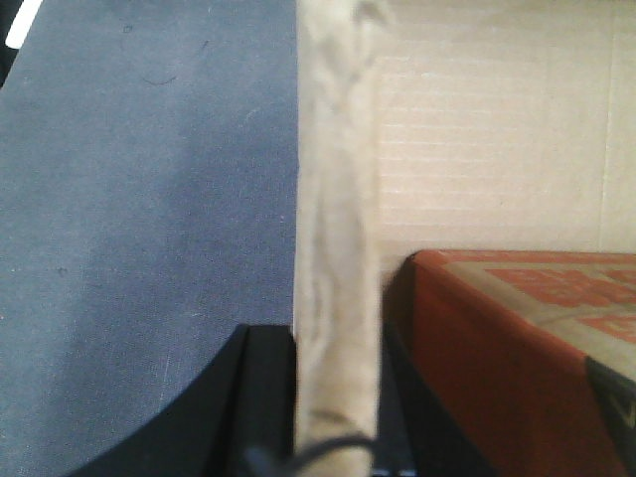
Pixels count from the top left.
Which one's further back, the surface at (459, 200) or the surface at (445, 326)?
surface at (459, 200)
Depth of the surface at (155, 153) from the viewer in cm?
52.2
Find the distance between the surface at (526, 326) and the camera. Give it in cm.
14.4
